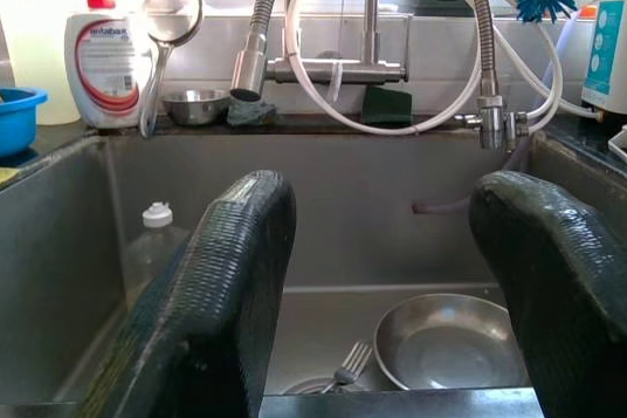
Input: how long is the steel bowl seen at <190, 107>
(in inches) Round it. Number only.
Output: 3
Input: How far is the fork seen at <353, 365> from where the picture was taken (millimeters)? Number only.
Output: 491
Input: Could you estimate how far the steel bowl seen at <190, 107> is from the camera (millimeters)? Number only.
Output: 549
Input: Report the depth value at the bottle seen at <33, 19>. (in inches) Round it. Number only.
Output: 21
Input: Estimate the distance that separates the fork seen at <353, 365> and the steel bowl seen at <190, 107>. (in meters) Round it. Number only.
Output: 0.34
